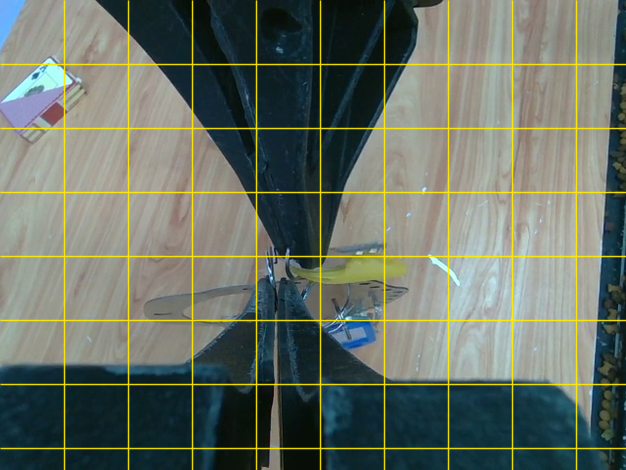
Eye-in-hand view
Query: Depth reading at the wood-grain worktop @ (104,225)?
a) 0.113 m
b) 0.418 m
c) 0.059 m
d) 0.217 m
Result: b
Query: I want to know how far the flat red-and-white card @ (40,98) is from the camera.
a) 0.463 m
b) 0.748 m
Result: a
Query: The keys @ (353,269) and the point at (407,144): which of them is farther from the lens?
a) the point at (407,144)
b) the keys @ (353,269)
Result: a
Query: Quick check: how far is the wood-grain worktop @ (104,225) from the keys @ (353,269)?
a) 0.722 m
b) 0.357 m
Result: b
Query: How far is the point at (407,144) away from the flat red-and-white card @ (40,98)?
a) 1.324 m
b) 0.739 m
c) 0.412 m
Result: c
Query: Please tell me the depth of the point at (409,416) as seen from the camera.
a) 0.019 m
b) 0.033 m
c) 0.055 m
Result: b
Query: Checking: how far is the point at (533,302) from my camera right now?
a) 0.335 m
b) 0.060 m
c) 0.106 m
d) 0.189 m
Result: a
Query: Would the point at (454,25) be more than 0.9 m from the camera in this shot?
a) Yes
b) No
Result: b
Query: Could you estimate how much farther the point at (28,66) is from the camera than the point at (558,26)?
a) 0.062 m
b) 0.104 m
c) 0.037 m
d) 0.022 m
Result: b
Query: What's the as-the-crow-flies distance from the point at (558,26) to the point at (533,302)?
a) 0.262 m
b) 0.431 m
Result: a
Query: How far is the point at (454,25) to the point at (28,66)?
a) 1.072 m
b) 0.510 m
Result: b
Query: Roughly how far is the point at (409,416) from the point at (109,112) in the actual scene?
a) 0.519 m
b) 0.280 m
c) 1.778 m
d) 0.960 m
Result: a
